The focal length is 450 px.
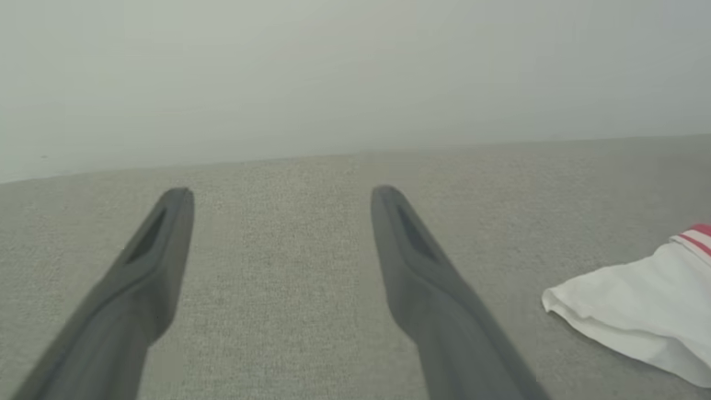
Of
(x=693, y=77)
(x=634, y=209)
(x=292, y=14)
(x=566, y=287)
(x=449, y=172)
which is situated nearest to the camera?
(x=566, y=287)

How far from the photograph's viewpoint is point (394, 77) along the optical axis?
24.31 inches

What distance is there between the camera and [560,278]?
0.30 m

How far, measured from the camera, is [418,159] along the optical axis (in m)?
0.45

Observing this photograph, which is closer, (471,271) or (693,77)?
(471,271)

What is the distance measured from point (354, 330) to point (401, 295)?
7.18 inches

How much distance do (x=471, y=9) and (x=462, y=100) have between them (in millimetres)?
125

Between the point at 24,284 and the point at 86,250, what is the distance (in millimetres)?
46

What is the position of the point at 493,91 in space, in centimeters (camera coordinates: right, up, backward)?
(19.3, 15.4, -65.0)

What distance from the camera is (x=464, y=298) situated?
0.250 ft

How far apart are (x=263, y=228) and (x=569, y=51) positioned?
517mm

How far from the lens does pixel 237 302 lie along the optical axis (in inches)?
10.77

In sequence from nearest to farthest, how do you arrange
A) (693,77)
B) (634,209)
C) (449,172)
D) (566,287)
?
1. (566,287)
2. (634,209)
3. (449,172)
4. (693,77)

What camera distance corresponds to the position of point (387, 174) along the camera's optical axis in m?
0.42

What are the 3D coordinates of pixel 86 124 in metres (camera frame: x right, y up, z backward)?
(-0.383, 0.107, -0.592)

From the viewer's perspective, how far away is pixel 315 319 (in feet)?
0.87

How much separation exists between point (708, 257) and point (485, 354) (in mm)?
311

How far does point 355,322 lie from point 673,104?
2.221ft

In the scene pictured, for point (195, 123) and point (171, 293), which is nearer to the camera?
point (171, 293)

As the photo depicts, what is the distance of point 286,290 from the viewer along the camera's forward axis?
0.932 feet

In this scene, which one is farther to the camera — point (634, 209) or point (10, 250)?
point (634, 209)

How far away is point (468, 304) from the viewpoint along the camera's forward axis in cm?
7.5

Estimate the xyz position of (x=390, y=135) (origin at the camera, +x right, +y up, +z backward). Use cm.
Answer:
(5.0, 9.6, -66.4)
